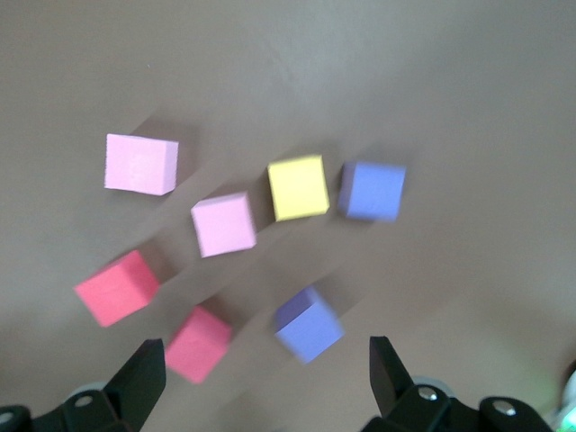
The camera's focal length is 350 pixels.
the spot where the pale pink cube located at [222, 218] is: what camera-relative move (left/right, up/down, forward/back) gets the pink block located at [124, 285] there?
116 mm right, 79 mm up, 4 mm back

Say right or left: where are the gripper jaws relative to the purple cube located at [309, 328] in the photo?
left

can you tell me if the purple cube located at [309, 328] is down or up from the pale pink cube located at [222, 218] in the picture?
down

